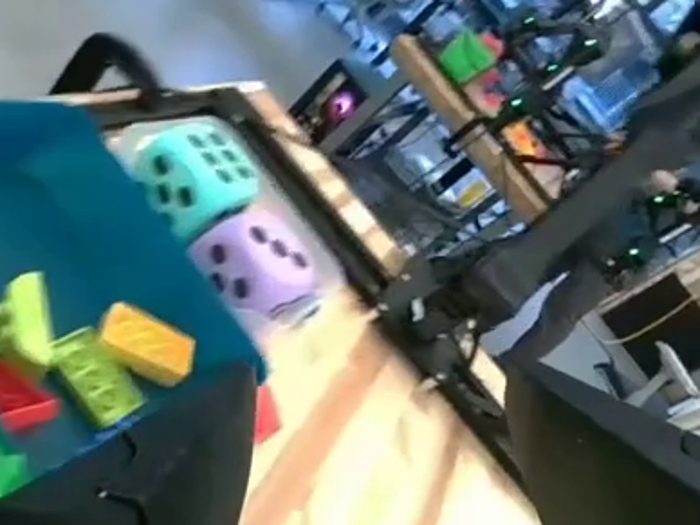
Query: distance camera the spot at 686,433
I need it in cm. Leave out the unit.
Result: 7.5
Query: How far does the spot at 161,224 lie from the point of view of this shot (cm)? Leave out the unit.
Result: 42.4
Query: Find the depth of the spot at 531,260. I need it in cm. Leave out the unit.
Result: 64.7
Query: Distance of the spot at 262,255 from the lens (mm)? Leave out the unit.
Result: 464
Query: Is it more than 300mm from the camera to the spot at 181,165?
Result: yep
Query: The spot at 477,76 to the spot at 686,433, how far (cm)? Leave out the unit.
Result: 212.3
